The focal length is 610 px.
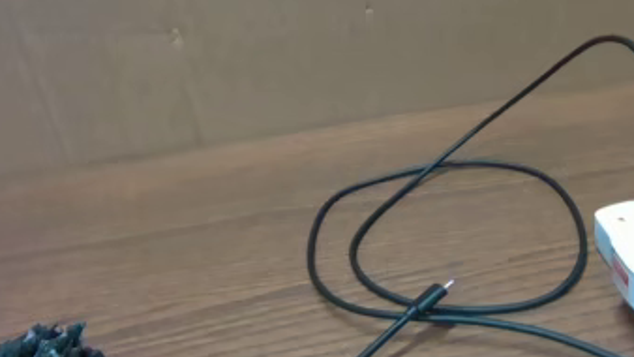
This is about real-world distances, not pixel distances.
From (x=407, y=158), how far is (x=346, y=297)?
0.184 meters

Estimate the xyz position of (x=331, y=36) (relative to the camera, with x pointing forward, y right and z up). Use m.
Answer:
(0.602, 0.016, 0.142)

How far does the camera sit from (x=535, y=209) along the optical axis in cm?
43.5

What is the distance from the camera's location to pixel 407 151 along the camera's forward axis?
556mm

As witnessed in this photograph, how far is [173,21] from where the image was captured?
1.982 feet

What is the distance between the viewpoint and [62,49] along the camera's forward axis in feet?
2.049

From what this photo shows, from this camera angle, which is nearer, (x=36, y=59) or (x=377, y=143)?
(x=377, y=143)

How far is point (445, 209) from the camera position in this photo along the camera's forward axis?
46.0 cm

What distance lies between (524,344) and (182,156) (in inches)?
16.42

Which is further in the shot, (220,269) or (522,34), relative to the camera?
(522,34)

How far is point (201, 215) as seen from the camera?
0.529 metres

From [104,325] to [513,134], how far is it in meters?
0.366

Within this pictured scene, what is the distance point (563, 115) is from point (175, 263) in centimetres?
36.9

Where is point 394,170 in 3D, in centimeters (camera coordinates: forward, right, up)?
(52.9, 6.9, 0.8)

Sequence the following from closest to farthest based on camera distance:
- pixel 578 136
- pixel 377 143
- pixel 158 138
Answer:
pixel 578 136 → pixel 377 143 → pixel 158 138

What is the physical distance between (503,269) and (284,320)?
14.3 centimetres

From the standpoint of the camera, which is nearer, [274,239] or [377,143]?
[274,239]

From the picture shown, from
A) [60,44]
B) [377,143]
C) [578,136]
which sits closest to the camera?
[578,136]

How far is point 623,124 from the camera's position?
1.694 feet

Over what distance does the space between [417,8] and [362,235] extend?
0.255 metres

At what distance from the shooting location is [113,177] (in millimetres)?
632

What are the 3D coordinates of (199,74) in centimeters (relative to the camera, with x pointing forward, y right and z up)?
(62.8, -11.6, 10.6)

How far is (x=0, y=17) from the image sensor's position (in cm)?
61.3
